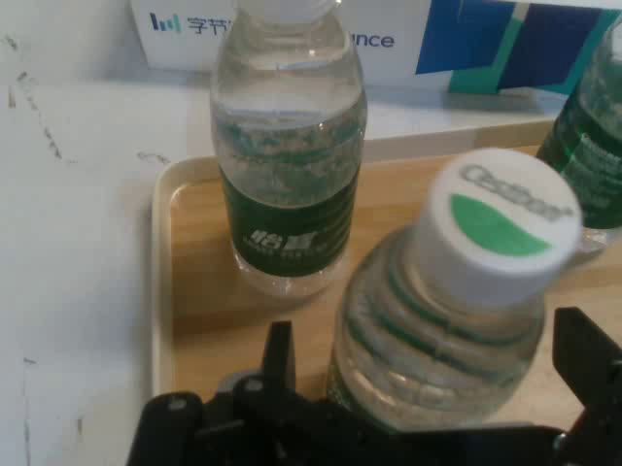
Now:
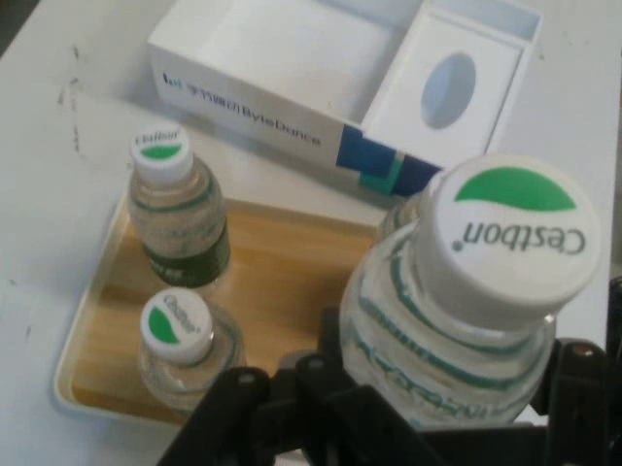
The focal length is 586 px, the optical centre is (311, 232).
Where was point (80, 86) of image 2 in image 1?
[33, 80]
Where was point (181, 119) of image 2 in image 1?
[184, 81]
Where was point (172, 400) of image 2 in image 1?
[453, 419]
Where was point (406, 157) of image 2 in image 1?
[531, 10]
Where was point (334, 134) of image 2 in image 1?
[417, 15]
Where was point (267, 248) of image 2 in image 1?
[374, 200]
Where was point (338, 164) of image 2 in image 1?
[419, 71]
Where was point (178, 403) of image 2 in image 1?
[459, 422]
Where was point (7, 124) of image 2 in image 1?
out of view
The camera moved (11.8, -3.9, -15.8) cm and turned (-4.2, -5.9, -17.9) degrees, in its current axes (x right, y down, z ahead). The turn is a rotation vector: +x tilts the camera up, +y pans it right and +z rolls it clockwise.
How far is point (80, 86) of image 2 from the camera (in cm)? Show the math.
Same point in image 1: (33, 80)
Lens distortion: small
With the camera's turn undone = (33, 80) rotated by (4.2, 5.9, 17.9) degrees = (162, -28)
Parallax in y = -28 - 86 = -114 px
Pixels from centre = -28 - 232 = -260 px
Depth = (focal length × move down - pixels from centre × move ahead) / parallax = (586 × (-3.9) - (-260) × (-15.8)) / (-114) = (-2285.4 - 4108) / (-114) = -6393.4 / (-114) = 56.1 cm
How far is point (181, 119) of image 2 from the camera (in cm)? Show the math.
Same point in image 1: (184, 81)
Lens distortion: small
With the camera's turn undone = (184, 81) rotated by (4.2, 5.9, 17.9) degrees = (302, 14)
Parallax in x = 302 - 181 = 121 px
Pixels from centre = 302 - 311 = -9 px
Depth = (focal length × move right - pixels from centre × move ahead) / parallax = (586 × 11.8 - (-9) × (-15.8)) / 121 = (6914.8 - 142.2) / 121 = 6772.6 / 121 = 56.0 cm
